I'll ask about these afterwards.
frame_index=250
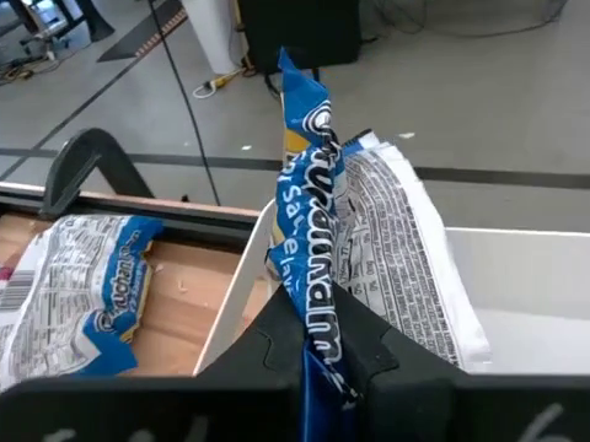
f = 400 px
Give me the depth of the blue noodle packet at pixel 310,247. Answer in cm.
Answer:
9.6 cm.
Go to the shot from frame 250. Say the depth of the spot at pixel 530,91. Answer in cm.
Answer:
183.4 cm.
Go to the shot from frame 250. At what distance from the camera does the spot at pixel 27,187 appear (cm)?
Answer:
38.7 cm.
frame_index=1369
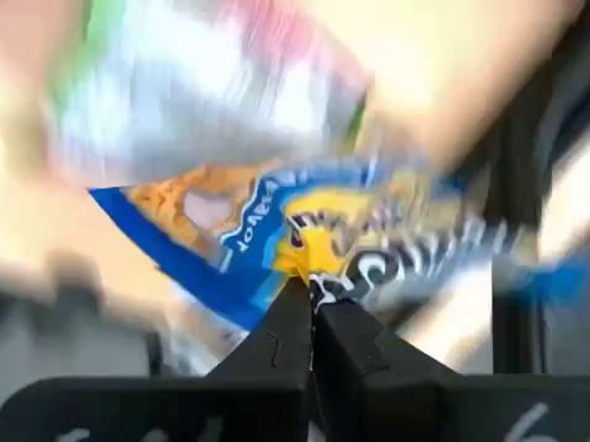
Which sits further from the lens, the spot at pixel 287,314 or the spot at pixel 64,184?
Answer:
The spot at pixel 64,184.
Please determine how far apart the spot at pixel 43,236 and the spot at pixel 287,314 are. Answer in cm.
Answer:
18.6 cm.
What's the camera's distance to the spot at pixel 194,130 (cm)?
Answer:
20.9 cm.
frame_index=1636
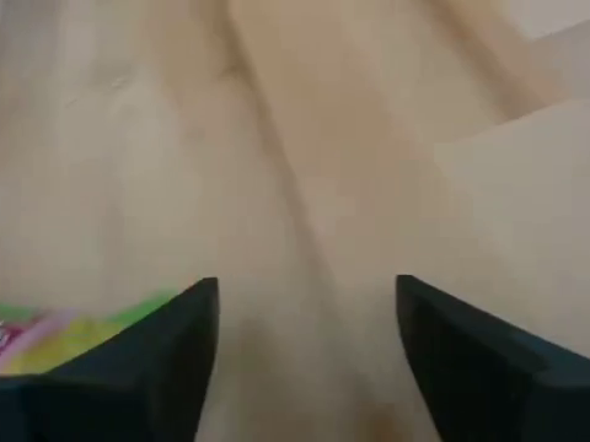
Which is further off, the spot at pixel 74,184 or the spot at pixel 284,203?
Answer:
The spot at pixel 74,184.
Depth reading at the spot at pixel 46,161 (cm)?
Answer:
16.5 cm.
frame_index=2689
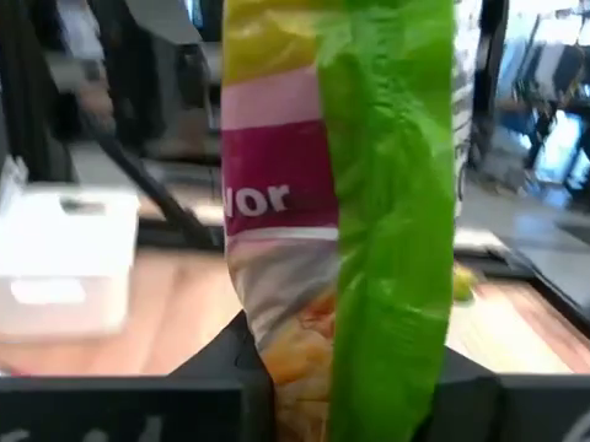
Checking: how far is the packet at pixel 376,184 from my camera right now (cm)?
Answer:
5.8 cm.
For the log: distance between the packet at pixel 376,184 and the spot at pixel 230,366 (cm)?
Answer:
3.5 cm.
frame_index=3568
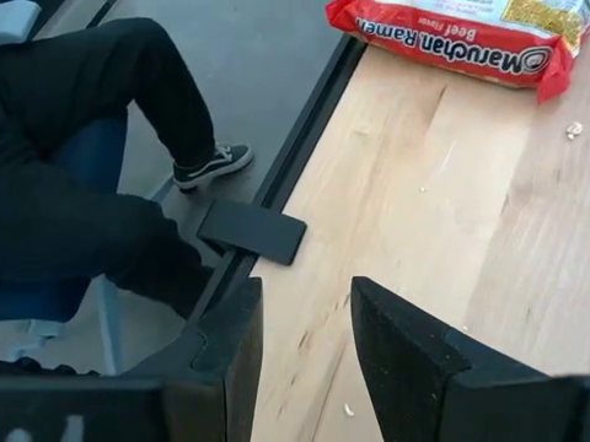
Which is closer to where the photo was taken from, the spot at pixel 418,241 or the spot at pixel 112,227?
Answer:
The spot at pixel 418,241.
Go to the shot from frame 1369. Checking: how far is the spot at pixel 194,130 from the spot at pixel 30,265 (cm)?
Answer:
12.0 cm.
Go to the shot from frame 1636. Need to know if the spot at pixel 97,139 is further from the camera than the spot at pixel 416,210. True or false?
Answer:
True.
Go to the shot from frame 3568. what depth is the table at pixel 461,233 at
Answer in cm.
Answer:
19.3 cm.
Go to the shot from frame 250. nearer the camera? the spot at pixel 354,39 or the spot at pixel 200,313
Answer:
The spot at pixel 200,313.
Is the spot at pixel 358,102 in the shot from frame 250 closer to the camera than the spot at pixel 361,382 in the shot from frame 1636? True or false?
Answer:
False.
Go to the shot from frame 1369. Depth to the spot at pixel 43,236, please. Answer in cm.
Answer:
20.8 cm.
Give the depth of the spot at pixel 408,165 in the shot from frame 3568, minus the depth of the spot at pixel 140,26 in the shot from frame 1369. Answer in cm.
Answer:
4.0 cm.
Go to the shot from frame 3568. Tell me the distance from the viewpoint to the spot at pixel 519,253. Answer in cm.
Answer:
18.3 cm.
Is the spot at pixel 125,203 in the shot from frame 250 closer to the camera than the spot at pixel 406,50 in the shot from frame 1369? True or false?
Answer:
False.
